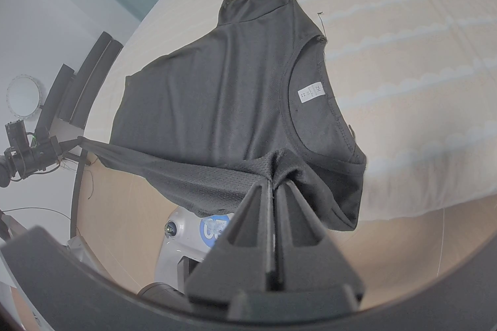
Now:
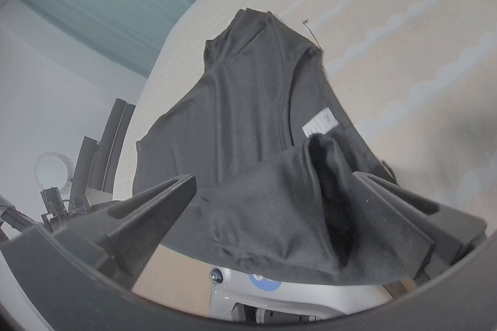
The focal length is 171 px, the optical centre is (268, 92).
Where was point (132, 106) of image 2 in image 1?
[117, 42]
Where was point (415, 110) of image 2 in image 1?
[379, 99]
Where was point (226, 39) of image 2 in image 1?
[244, 3]
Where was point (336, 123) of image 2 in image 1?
[323, 93]
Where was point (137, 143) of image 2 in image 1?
[127, 77]
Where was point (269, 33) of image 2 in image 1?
[287, 12]
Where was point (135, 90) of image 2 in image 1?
[123, 27]
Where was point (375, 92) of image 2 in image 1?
[356, 80]
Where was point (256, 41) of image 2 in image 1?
[273, 15]
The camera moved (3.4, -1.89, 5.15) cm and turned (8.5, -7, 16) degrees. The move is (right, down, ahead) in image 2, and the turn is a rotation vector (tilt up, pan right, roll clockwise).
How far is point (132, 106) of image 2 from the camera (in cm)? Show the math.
Match in image 1: (117, 42)
Lens distortion: too large to triangulate
Estimated depth: about 197.6 cm
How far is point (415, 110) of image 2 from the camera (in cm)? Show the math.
Match in image 1: (379, 99)
Lens distortion: too large to triangulate
Estimated depth: about 10.7 cm
